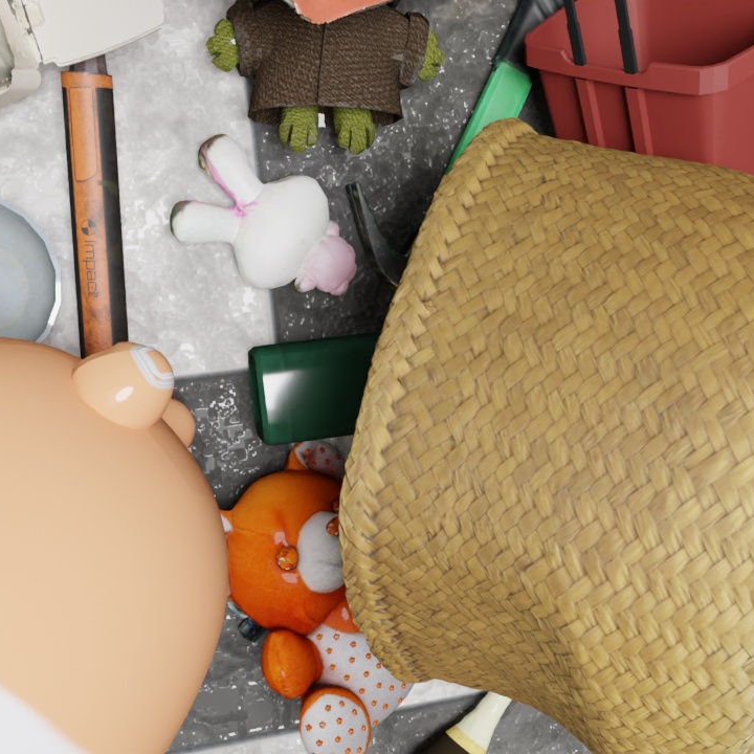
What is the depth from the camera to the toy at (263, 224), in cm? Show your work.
Edge pixels: (176, 204), (347, 289)
Physical size parallel to the image plane: about 11.9 cm
Size in the image = sqrt((347 - 176)^2 + (289 - 204)^2) = 191 px
Focal length: about 960 px
Distance = focal length * physical size / size in the image = 960 * 11.9 / 191 = 59.8 cm
